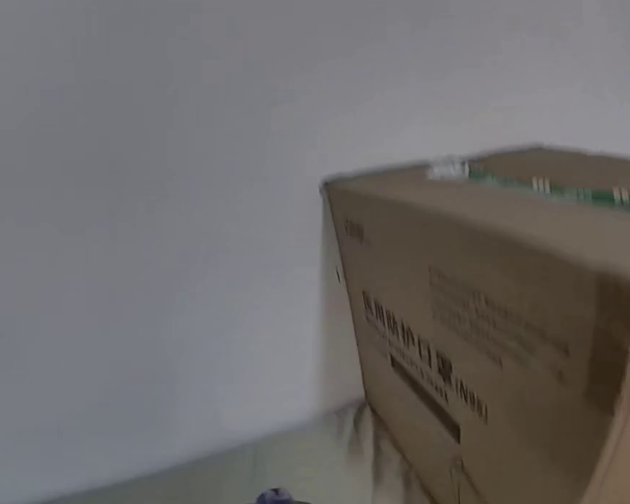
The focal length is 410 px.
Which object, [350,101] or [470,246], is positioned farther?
[350,101]

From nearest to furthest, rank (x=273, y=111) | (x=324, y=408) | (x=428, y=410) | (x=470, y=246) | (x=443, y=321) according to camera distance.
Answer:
(x=470, y=246) < (x=443, y=321) < (x=428, y=410) < (x=273, y=111) < (x=324, y=408)

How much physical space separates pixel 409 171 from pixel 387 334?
296mm

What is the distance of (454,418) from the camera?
47.1cm

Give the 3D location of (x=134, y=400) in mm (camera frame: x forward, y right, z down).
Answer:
(731, -364, 289)

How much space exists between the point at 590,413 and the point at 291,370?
2.140 feet

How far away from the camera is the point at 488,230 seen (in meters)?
0.341

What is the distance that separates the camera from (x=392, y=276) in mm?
572

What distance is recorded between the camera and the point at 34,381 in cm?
65.5

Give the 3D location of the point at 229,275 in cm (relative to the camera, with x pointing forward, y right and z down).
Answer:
(74.5, -15.6, 4.1)

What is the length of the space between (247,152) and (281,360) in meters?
0.414

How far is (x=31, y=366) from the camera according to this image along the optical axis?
0.648 meters

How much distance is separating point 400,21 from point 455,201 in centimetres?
48.9

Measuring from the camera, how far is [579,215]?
13.34 inches

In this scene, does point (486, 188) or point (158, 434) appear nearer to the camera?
point (486, 188)

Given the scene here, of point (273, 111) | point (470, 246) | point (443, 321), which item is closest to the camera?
point (470, 246)

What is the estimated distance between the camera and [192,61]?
0.644 m

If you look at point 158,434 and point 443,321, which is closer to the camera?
point 443,321

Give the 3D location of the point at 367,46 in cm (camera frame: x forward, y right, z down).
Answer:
(72.8, 10.5, -39.1)

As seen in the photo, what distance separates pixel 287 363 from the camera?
0.821m

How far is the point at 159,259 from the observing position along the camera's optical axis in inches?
27.42

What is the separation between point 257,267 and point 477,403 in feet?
1.544

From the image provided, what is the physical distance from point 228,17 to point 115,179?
0.342m
